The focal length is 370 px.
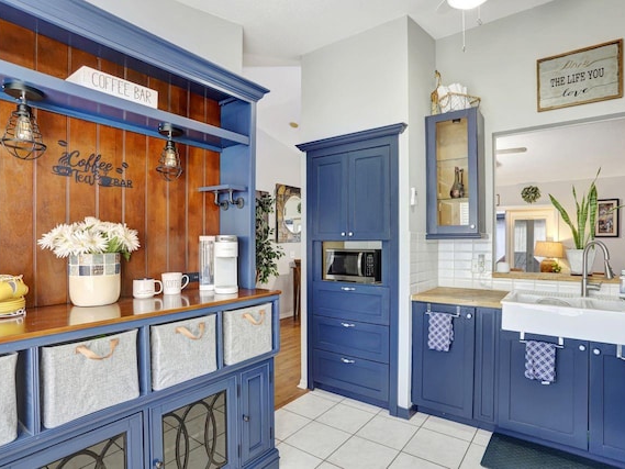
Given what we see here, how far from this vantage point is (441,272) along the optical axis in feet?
10.7

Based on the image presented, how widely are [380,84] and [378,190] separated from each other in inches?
33.2

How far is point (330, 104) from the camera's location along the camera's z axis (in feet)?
10.6

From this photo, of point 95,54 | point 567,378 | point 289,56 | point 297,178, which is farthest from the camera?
point 297,178

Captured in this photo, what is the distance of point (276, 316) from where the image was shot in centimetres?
215

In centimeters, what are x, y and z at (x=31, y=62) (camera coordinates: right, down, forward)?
(-121, -74, 164)

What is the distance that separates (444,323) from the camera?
8.60 ft

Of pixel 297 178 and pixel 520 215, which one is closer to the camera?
pixel 520 215

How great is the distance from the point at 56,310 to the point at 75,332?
1.15ft

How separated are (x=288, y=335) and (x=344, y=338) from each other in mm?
2140

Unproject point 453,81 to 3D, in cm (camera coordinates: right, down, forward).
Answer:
(121, -131, 318)

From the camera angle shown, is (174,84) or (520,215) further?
(520,215)

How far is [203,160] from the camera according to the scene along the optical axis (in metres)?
2.30

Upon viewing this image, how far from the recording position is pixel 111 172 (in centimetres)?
190

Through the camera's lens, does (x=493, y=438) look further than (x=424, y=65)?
No

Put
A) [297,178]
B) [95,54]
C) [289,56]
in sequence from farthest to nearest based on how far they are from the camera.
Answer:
[297,178] → [289,56] → [95,54]

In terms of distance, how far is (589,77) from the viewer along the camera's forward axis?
2570 millimetres

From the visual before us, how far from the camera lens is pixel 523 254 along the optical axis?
2.91 m

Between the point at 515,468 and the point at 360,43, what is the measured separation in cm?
315

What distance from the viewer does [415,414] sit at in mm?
2805

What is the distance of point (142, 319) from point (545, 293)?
2664 mm

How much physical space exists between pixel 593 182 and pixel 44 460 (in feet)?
11.1

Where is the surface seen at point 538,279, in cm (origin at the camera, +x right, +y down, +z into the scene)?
(173, 34, 281)
